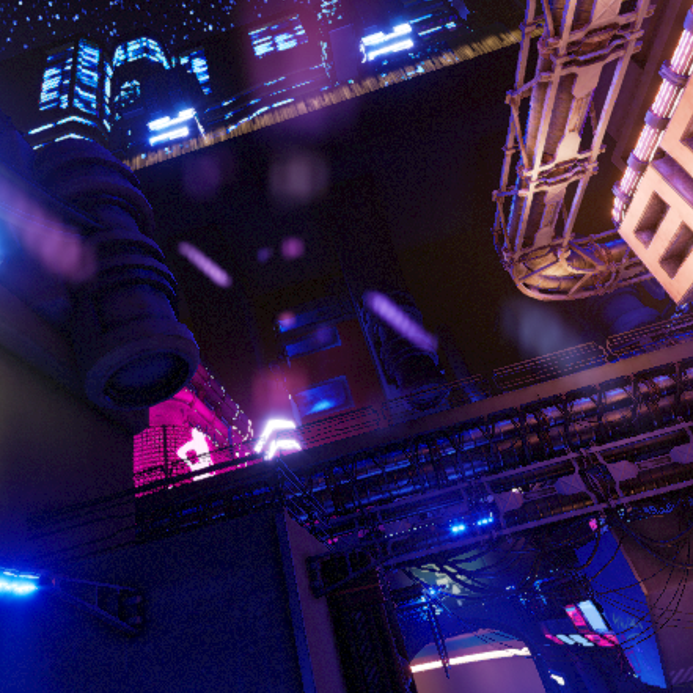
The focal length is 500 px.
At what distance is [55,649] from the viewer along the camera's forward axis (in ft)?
25.7

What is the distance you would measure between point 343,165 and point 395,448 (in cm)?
5707

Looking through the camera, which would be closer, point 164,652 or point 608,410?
point 164,652

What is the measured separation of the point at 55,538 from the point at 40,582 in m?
4.77

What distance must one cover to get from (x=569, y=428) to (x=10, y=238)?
23.8m

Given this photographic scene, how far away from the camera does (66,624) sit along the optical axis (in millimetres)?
7987

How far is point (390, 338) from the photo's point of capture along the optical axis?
6400 cm

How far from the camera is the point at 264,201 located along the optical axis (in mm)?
73646

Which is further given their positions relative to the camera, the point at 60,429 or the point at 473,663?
the point at 473,663

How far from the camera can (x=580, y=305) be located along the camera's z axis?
217 feet

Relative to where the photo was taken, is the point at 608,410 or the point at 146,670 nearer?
the point at 146,670

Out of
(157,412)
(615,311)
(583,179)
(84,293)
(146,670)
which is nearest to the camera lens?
(146,670)

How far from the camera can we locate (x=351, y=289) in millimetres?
76863

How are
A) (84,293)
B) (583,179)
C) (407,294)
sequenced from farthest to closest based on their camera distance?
(407,294) → (583,179) → (84,293)

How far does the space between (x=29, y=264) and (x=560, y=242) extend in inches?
835

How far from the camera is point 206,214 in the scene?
72.7m

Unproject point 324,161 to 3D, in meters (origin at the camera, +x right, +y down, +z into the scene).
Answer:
(-3.47, -27.62, 71.57)

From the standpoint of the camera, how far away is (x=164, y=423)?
40.7 meters

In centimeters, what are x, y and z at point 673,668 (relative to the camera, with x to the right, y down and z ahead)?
(1421, 1399, 2608)

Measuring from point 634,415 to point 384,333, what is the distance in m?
42.8

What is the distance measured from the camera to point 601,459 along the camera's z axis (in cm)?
2424

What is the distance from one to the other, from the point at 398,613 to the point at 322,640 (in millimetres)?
19925

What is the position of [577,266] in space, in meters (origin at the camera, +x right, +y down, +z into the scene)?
(11.43, -4.25, 26.55)
